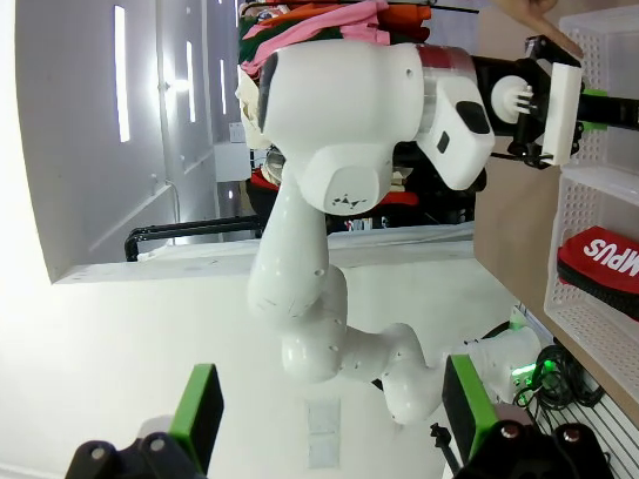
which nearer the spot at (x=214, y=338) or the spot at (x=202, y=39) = spot at (x=214, y=338)
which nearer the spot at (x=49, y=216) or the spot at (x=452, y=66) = spot at (x=452, y=66)
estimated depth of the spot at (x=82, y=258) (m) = 2.08
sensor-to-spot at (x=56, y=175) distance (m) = 1.84
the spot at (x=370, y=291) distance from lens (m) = 1.97
